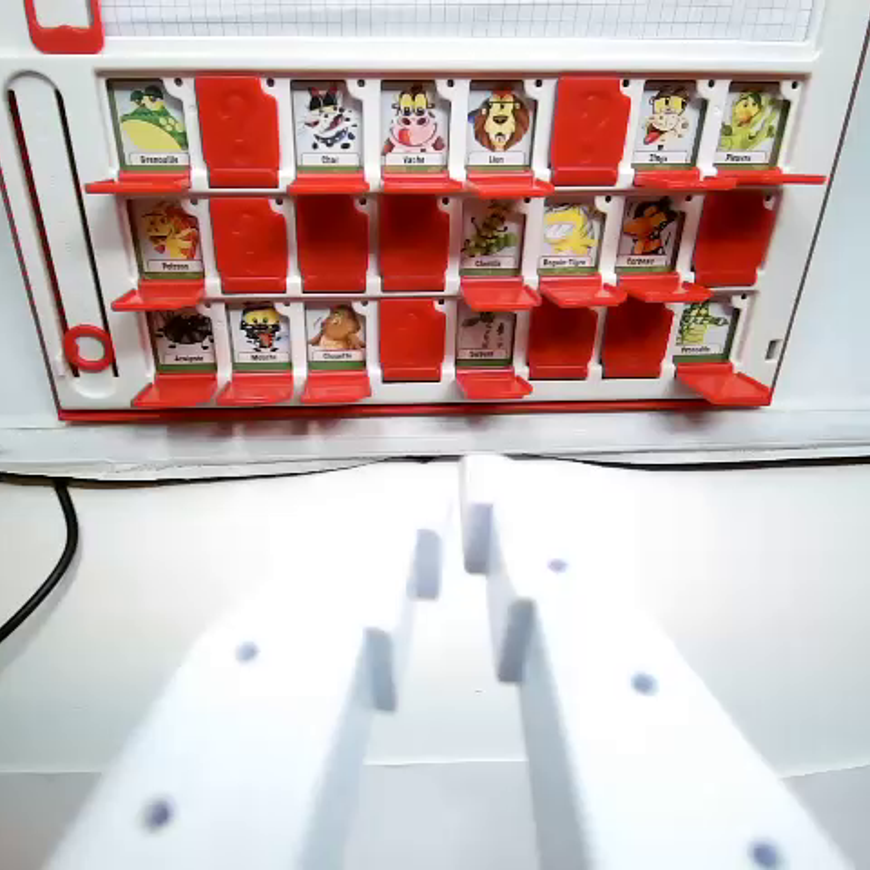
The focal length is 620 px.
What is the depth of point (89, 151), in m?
0.227
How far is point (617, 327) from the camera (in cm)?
26.7
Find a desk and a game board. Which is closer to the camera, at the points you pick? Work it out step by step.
Desk: at (747, 562), depth ≈ 27.5 cm
Game board: at (421, 220), depth ≈ 24.3 cm
Compare the depths: 24.3 < 27.5
Closer to the camera: game board
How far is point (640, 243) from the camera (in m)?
0.256
